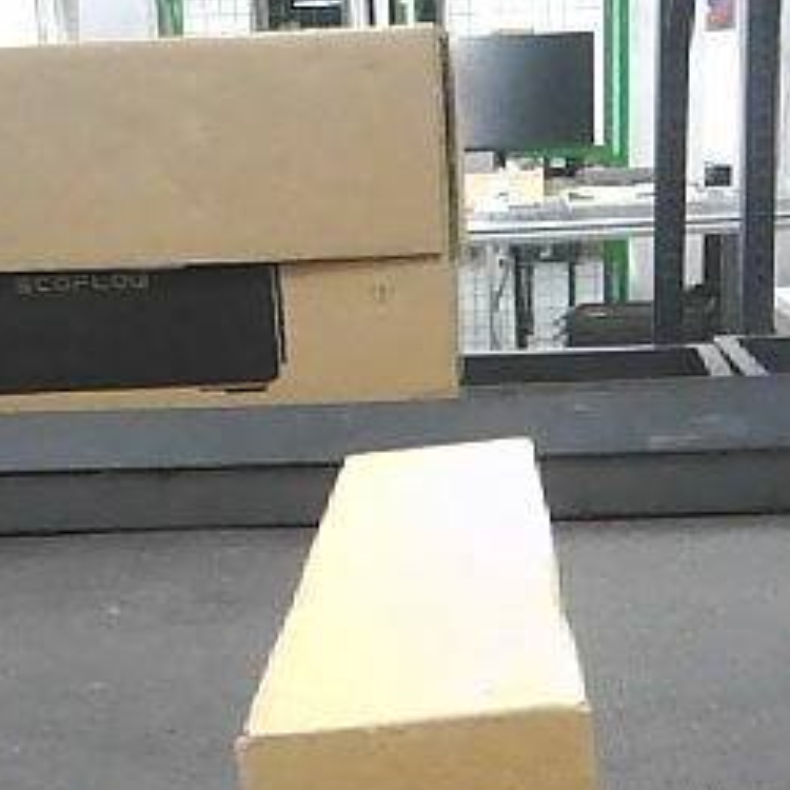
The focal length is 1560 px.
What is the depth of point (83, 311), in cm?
101.2
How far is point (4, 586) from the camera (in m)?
0.905
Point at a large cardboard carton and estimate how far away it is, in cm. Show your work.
Location: (418, 775)
Edges: (242, 756), (588, 722)
Apparent size = √((588 - 242)² + (756 - 722)²) = 348 px
True size ≈ 4.0 cm
Depth = focal length × true size / apparent size = 1560 × 4.0 / 348 = 17.9 cm
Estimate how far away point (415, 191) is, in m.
0.969
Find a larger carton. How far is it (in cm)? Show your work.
Location: (194, 219)
Edges: (57, 48), (74, 405)
Apparent size = √((74 - 57)² + (405 - 48)²) = 357 px
True size ≈ 22.0 cm
Depth = focal length × true size / apparent size = 1560 × 22.0 / 357 = 96.1 cm
